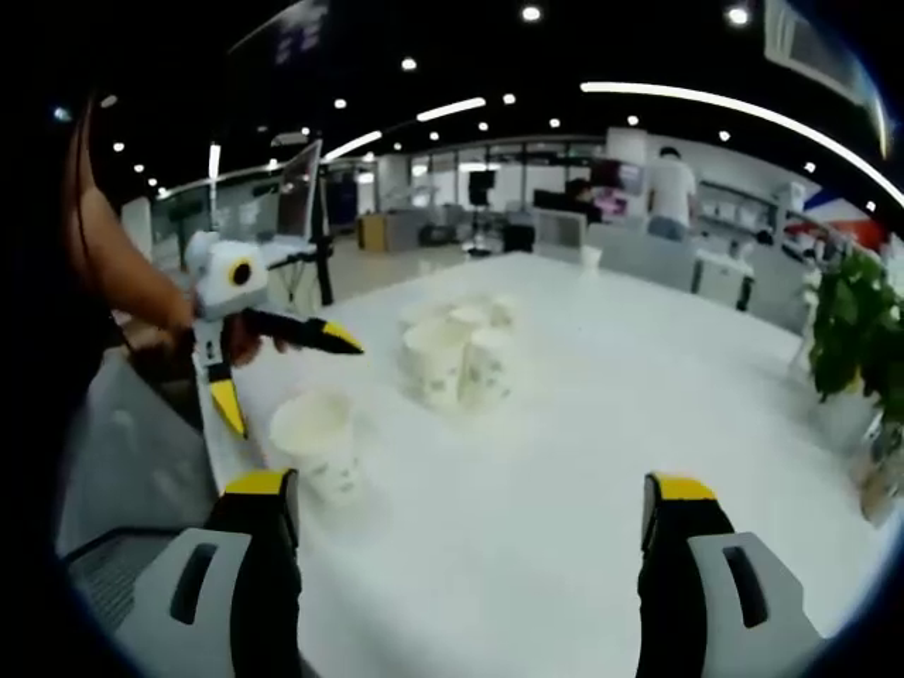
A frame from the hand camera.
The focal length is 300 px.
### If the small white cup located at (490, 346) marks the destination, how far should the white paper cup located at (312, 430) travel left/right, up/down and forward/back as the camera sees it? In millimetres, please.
right by 144, then up by 63, then forward by 115

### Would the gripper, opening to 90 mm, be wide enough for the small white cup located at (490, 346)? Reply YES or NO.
YES

